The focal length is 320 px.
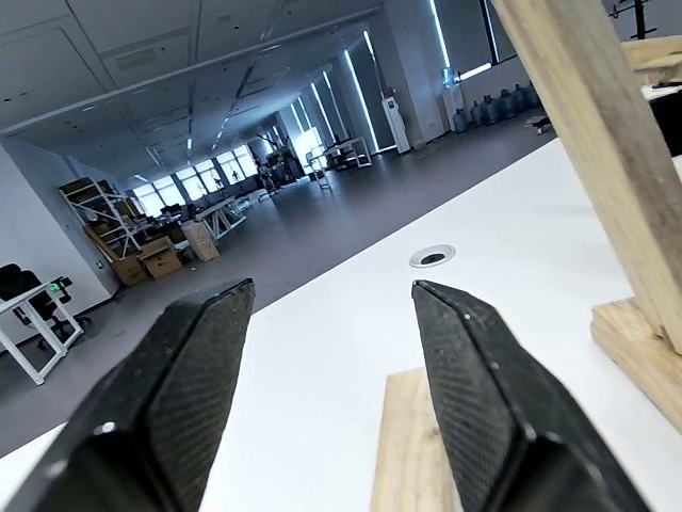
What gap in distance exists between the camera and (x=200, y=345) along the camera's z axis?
2.67 inches

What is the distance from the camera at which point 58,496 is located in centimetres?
5.1

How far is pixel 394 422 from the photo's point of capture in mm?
176

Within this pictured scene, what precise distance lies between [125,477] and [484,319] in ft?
0.249

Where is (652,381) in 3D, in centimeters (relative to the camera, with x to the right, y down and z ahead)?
(15.3, 5.3, 15.7)

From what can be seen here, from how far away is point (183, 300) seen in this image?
0.075 m

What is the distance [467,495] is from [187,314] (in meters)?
0.070

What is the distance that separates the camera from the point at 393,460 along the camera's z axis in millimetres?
159

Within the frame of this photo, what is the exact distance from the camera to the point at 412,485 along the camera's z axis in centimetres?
14.6

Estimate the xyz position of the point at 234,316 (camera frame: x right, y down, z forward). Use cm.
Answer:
(-2.8, 1.1, 8.4)

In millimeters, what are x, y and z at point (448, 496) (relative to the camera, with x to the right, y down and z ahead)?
(45, 94, 136)

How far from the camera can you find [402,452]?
0.161 m

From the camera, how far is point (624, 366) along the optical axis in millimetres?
179

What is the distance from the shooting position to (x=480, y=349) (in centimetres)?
6.2

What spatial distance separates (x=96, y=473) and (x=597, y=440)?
0.089 metres
